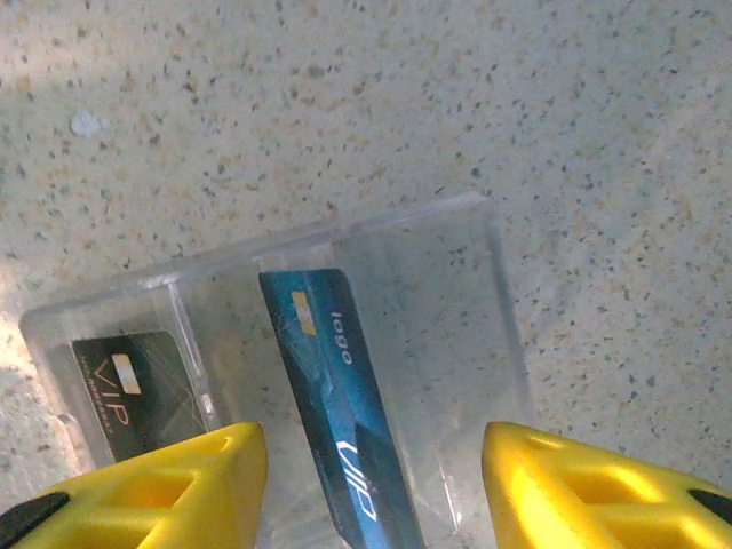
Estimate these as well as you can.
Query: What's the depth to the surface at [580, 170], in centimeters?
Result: 16.1 cm
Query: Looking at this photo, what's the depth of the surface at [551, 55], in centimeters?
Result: 15.5 cm
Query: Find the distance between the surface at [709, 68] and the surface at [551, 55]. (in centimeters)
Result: 6.5 cm
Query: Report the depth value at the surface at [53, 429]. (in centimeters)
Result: 13.9 cm
